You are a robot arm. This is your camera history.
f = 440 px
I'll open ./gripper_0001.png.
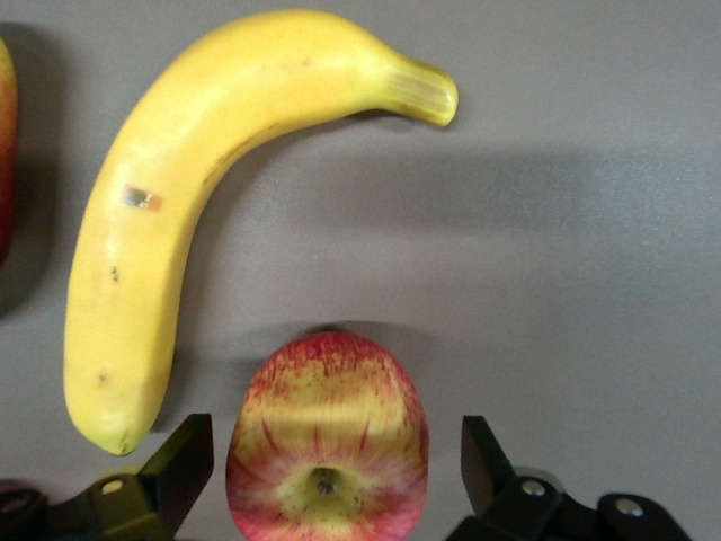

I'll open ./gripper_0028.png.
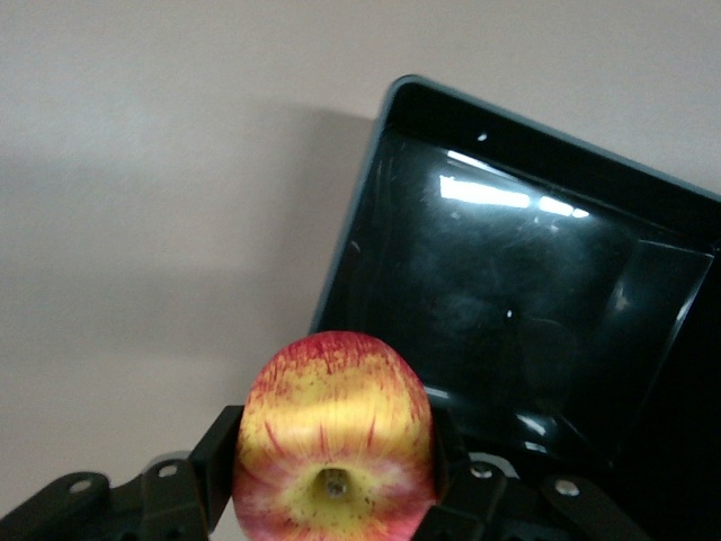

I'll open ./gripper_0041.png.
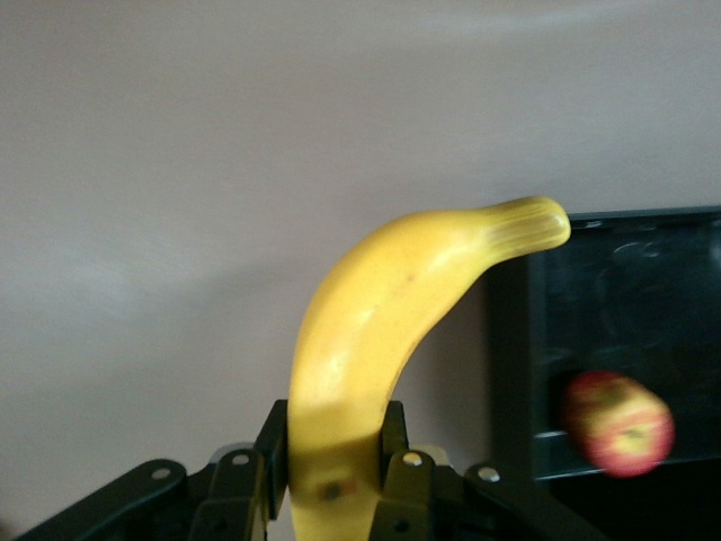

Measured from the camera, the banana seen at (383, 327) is 5.0 inches away.
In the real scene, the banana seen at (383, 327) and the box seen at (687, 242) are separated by 14.7 inches, point to point.
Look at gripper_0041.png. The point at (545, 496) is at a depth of 4.0 inches.
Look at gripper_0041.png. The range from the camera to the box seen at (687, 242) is 14.8 inches.
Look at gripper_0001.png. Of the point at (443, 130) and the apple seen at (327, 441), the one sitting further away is the point at (443, 130).
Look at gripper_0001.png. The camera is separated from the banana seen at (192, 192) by 5.7 inches.
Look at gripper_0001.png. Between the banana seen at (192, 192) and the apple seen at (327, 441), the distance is 3.6 inches.
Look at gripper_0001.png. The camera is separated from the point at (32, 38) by 6.4 inches.
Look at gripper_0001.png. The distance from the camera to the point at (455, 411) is 7.6 inches.
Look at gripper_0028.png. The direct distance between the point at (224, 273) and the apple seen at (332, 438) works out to 9.4 inches.
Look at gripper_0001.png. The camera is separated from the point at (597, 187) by 7.0 inches.
